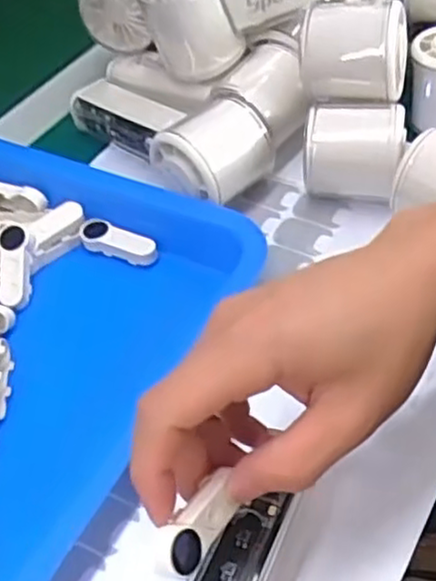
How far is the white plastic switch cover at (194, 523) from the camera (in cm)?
25.9
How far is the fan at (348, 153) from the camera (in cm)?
44.9
